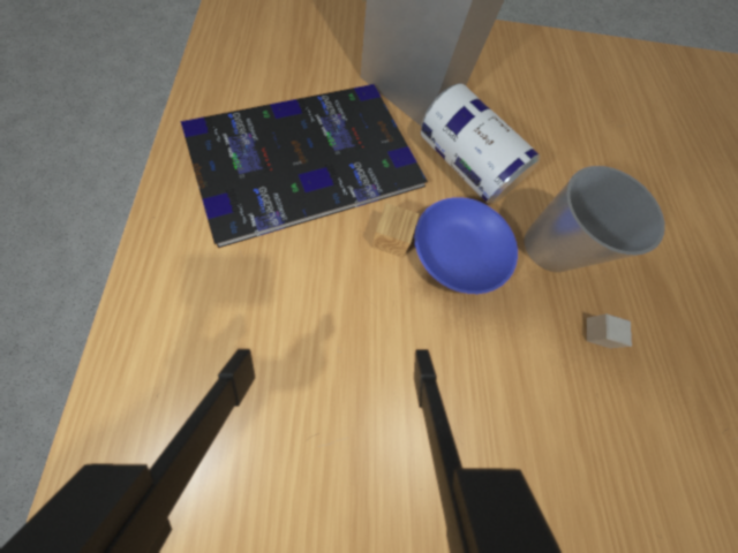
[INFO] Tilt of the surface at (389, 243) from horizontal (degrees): 90
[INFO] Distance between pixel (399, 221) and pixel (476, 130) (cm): 12.5
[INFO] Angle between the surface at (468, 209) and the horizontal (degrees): 50
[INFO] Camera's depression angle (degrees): 70
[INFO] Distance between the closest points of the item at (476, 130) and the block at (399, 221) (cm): 8.2
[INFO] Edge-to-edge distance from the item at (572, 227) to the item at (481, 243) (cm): 2.3
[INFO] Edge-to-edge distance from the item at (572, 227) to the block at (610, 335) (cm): 4.9
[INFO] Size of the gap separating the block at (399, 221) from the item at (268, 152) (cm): 2.4
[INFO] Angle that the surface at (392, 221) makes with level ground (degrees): 0
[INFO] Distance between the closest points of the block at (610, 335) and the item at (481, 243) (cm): 9.6
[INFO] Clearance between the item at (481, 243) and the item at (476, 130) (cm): 0.7
